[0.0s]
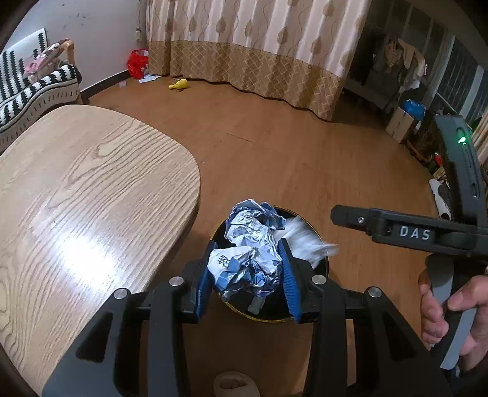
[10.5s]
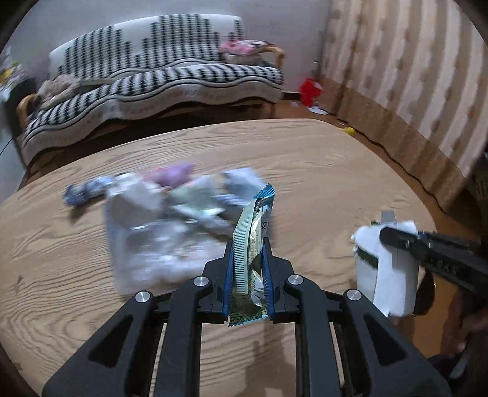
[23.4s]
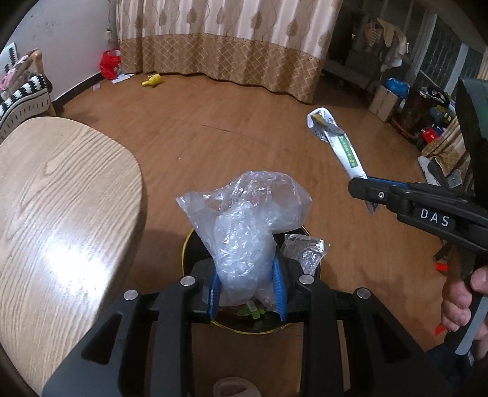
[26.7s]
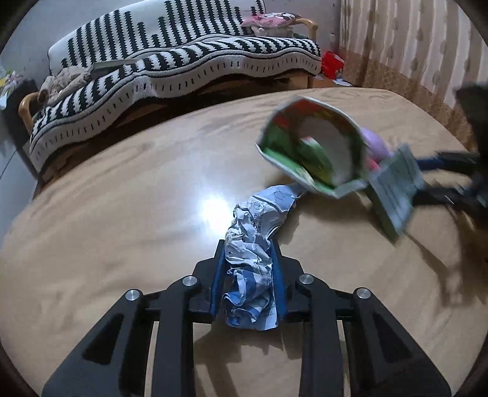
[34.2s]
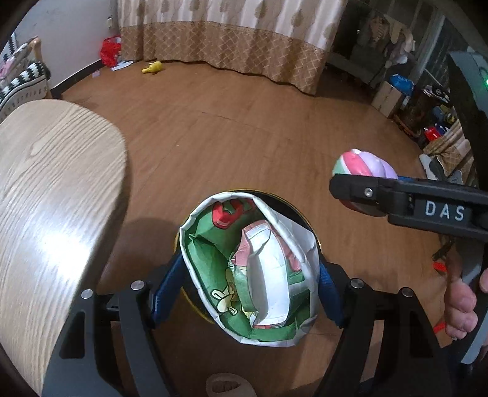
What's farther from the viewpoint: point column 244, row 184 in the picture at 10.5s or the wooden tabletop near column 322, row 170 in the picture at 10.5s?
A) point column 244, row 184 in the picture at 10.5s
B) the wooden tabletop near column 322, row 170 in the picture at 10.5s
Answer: B) the wooden tabletop near column 322, row 170 in the picture at 10.5s
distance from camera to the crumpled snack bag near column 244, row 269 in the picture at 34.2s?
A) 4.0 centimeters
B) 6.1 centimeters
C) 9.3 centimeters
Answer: C) 9.3 centimeters
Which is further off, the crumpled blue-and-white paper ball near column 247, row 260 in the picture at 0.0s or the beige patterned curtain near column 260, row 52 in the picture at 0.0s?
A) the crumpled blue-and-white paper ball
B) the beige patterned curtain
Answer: B) the beige patterned curtain
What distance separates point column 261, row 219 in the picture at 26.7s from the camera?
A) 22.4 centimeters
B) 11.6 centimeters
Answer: B) 11.6 centimeters
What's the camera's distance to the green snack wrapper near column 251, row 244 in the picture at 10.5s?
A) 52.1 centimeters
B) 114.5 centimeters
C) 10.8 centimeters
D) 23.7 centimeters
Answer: C) 10.8 centimeters
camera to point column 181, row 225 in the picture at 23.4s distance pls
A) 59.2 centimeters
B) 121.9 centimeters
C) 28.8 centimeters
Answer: A) 59.2 centimeters
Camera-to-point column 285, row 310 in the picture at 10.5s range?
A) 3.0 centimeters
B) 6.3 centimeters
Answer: B) 6.3 centimeters
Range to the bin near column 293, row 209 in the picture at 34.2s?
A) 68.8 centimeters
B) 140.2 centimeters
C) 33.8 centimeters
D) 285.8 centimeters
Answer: C) 33.8 centimeters
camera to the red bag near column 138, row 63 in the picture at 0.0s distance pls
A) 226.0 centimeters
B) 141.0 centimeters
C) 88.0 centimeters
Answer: B) 141.0 centimeters
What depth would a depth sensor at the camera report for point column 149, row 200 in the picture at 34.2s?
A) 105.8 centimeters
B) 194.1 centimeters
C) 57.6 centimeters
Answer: C) 57.6 centimeters
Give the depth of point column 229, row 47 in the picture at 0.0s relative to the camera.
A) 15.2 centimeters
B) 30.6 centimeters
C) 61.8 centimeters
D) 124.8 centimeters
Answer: D) 124.8 centimeters
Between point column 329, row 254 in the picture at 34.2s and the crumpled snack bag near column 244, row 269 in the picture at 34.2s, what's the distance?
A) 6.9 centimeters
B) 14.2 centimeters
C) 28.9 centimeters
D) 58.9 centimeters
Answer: D) 58.9 centimeters
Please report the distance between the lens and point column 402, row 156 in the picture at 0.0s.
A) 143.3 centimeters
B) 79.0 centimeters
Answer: A) 143.3 centimeters
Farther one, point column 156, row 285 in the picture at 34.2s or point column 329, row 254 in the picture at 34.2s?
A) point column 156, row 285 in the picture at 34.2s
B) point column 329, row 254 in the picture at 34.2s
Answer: B) point column 329, row 254 in the picture at 34.2s
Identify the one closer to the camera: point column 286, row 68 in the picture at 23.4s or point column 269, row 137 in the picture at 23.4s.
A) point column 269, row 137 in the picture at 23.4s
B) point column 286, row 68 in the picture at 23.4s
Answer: A) point column 269, row 137 in the picture at 23.4s
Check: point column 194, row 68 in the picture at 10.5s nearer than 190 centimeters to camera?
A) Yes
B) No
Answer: A) Yes
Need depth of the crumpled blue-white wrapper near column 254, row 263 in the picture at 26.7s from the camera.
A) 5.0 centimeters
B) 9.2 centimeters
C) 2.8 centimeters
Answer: B) 9.2 centimeters
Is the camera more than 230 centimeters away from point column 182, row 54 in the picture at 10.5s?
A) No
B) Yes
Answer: A) No
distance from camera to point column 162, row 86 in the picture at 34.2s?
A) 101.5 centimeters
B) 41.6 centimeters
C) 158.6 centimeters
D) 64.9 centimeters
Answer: A) 101.5 centimeters
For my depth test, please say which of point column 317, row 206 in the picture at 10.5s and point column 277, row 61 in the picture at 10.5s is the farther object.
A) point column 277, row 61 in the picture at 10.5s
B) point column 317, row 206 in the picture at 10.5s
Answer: A) point column 277, row 61 in the picture at 10.5s
